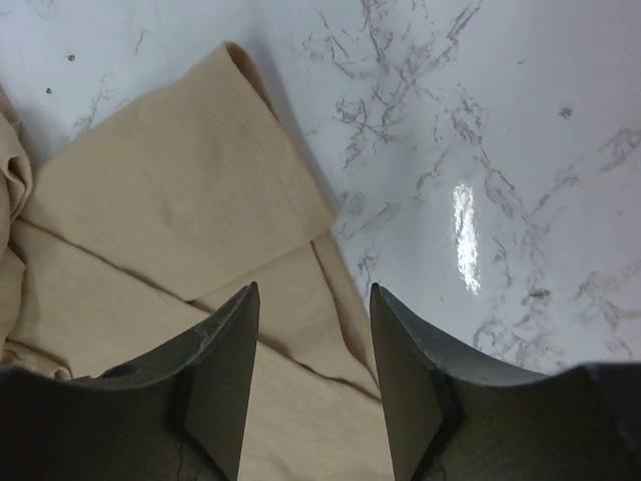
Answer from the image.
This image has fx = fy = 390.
Q1. remaining fingertip advance to the tan cloth at (x=187, y=199)? Reply in plain English.
A1. The tan cloth at (x=187, y=199) lies ahead of the gripper tips, along the gripper axis, by 6.8 centimetres.

Q2. How much left-right adjustment before the fingers are lined up with the tan cloth at (x=187, y=199)? Reply in plain English.
A2. For the fingers to line up with the tan cloth at (x=187, y=199), the hand should shift 6.6 centimetres to the left.

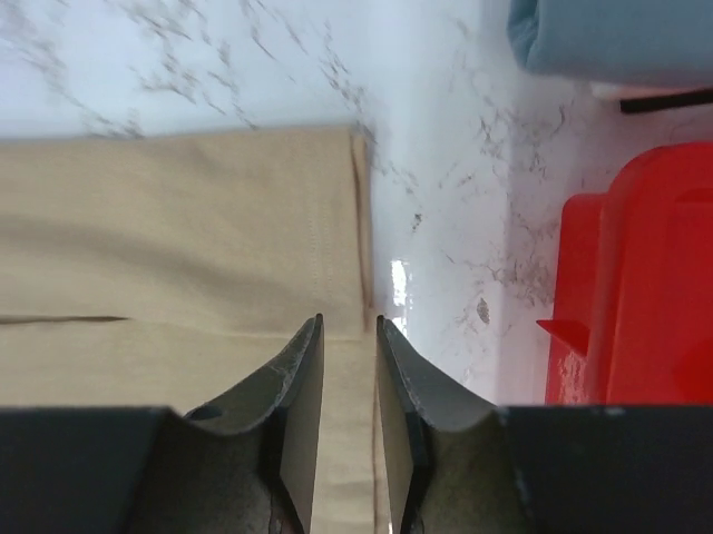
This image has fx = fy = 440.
Q3. remaining fingertip advance to the cloth at (x=654, y=43)? Reply in plain English.
A3. The cloth at (x=654, y=43) lies ahead of the gripper tips, along the gripper axis, by 6.4 centimetres.

Q4. How much left-right adjustment before the fingers are lined up with the cloth at (x=654, y=43)? Reply in plain English.
A4. For the fingers to line up with the cloth at (x=654, y=43), the hand should shift 9.9 centimetres to the right.

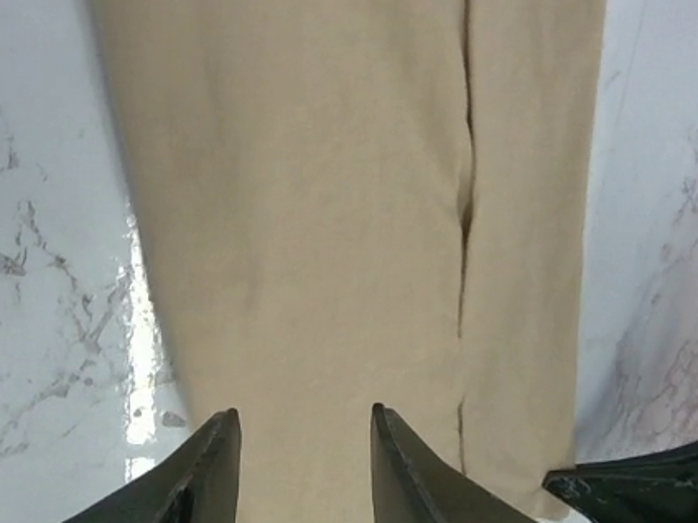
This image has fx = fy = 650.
Q5. remaining fingertip advance to the tan cloth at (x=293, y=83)? Reply in plain English.
A5. The tan cloth lies ahead of the gripper tips, along the gripper axis, by 13.9 centimetres.

Q6. How much left-right adjustment before the fingers are lined up with the tan cloth? Reply in plain English.
A6. For the fingers to line up with the tan cloth, the hand should shift 0.3 centimetres to the left.

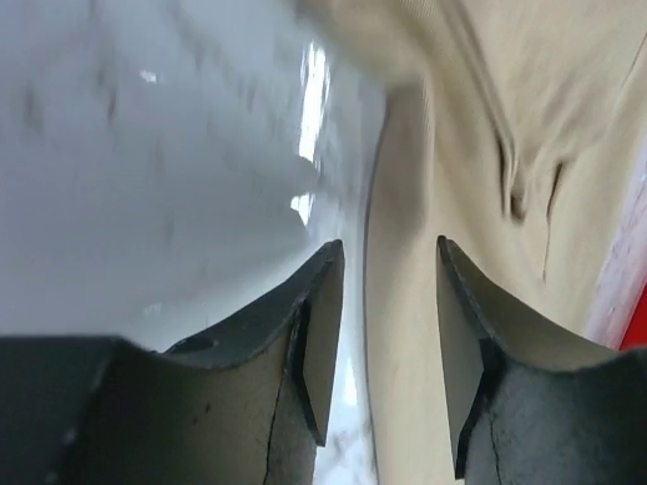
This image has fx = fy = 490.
Q7. remaining fingertip advance to the tan cloth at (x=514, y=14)? Reply in plain English.
A7. The tan cloth lies ahead of the gripper tips, along the gripper axis, by 8.0 centimetres.

Q8. How much left-right adjustment before the fingers are lined up with the tan cloth? Reply in plain English.
A8. For the fingers to line up with the tan cloth, the hand should shift 4.6 centimetres to the right.

